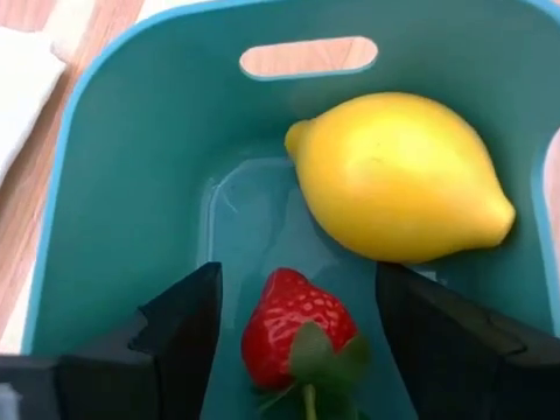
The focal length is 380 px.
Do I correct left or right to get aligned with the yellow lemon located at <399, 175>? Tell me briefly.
Right, judging by the image.
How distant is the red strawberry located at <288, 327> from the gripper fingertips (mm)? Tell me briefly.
Something like 19mm.
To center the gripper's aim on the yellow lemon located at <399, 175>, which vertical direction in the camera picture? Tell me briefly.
Go up.
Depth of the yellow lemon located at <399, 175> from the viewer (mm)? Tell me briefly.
Maybe 85mm.
